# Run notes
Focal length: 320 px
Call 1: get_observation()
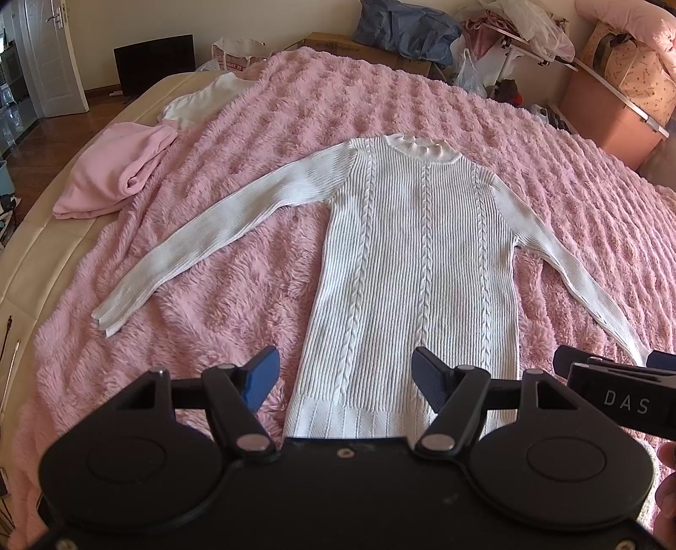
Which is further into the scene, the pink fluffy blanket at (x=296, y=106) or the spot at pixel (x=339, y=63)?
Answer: The spot at pixel (x=339, y=63)
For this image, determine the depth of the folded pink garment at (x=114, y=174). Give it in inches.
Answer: 18.6 inches
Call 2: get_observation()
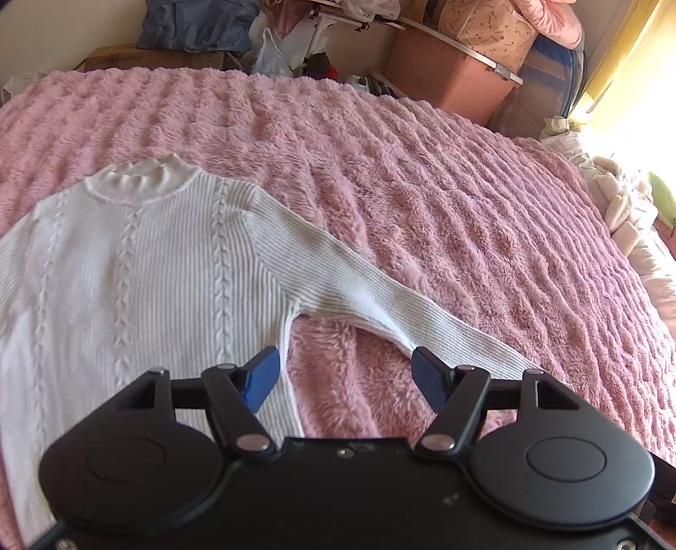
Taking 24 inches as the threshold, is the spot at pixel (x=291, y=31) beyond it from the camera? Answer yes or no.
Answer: Yes
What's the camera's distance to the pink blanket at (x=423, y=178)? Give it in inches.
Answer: 21.7 inches
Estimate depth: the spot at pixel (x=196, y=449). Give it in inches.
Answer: 2.1 inches
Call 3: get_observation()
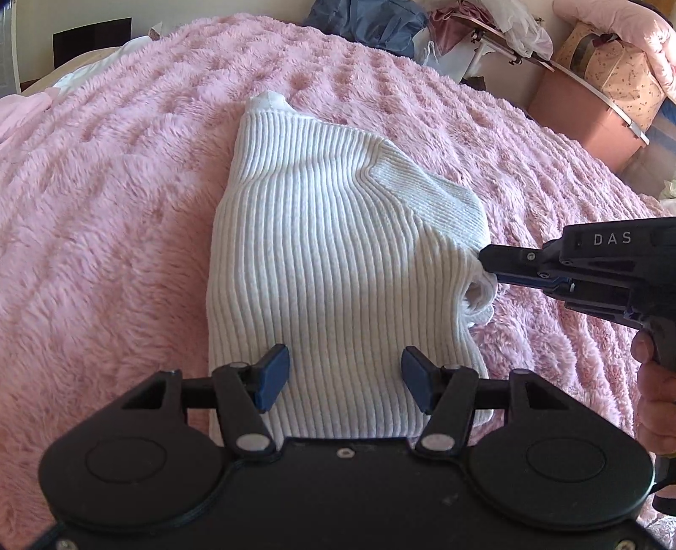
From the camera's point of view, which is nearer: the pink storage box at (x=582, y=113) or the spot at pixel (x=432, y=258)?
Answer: The spot at pixel (x=432, y=258)
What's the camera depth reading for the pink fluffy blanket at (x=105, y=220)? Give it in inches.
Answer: 7.0 inches
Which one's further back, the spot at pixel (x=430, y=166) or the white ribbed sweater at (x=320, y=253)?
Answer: The spot at pixel (x=430, y=166)
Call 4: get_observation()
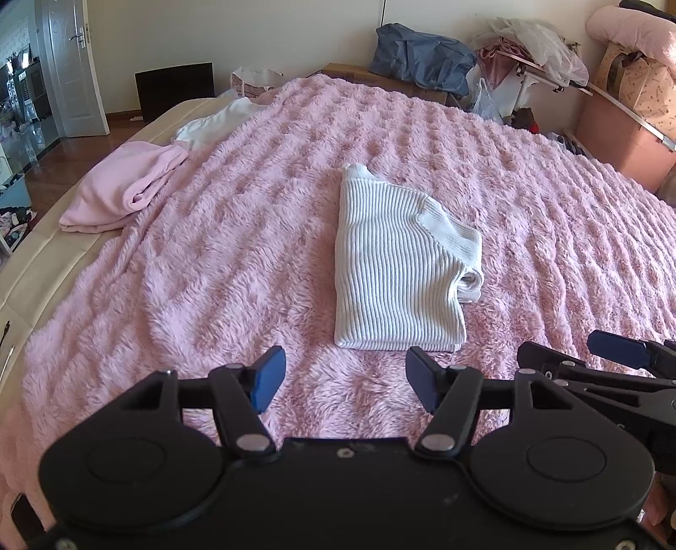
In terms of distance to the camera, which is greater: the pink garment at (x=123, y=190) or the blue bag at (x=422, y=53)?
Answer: The blue bag
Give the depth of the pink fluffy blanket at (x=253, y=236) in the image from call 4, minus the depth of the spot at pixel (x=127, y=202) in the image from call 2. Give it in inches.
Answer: 5.2 inches
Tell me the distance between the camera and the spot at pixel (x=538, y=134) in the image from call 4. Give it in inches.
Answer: 34.8 inches
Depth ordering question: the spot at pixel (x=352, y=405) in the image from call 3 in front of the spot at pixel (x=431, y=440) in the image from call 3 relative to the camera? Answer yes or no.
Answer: No
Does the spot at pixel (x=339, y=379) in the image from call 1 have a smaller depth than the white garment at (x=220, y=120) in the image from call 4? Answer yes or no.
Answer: Yes
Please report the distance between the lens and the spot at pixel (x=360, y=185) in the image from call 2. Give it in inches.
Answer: 19.0 inches
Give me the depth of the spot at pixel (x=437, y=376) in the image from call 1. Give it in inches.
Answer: 4.3 inches
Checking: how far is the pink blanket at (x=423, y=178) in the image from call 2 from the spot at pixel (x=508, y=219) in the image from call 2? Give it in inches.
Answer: 7.9 inches
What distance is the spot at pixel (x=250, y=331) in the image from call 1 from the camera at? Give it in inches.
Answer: 14.7 inches
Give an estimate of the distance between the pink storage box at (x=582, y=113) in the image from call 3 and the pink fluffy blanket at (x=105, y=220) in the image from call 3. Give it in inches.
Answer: 64.5 inches
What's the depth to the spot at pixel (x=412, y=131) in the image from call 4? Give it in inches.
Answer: 28.1 inches
